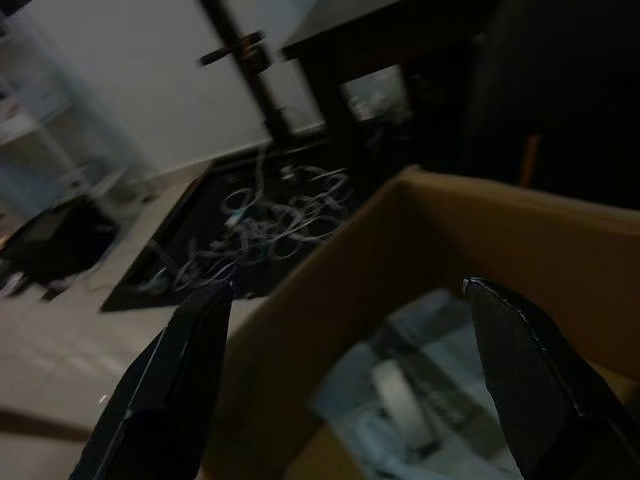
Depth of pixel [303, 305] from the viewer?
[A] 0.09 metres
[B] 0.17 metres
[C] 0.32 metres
[C] 0.32 metres
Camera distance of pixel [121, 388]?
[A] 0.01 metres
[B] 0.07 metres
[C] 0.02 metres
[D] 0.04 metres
[B] 0.07 metres
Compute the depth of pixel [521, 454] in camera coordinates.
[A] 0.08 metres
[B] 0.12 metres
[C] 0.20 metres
[A] 0.08 metres
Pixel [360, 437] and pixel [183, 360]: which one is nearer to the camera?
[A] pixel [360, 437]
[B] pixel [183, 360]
[B] pixel [183, 360]
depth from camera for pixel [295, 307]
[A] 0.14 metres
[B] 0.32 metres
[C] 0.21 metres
[B] 0.32 metres
